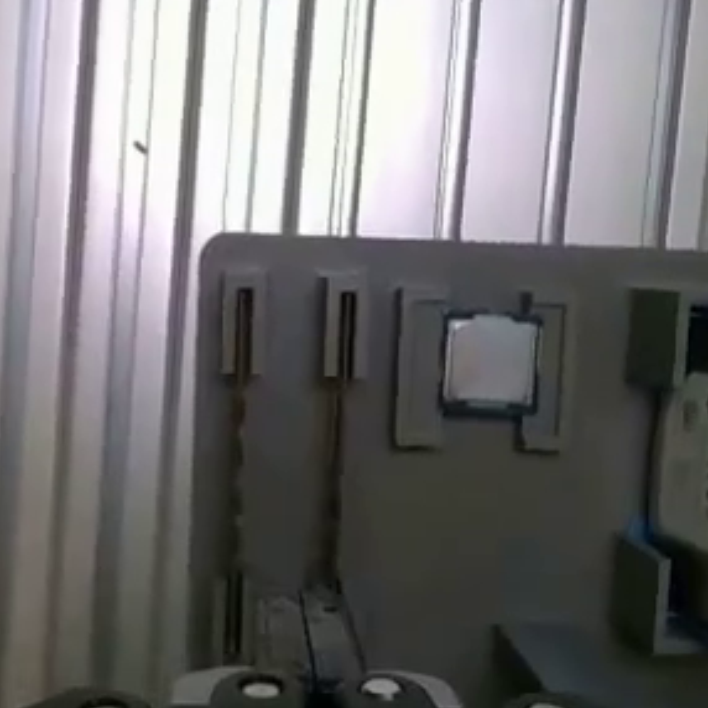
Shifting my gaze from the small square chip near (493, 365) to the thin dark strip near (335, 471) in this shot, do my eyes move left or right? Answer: left
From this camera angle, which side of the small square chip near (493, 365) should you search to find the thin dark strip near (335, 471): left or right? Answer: left
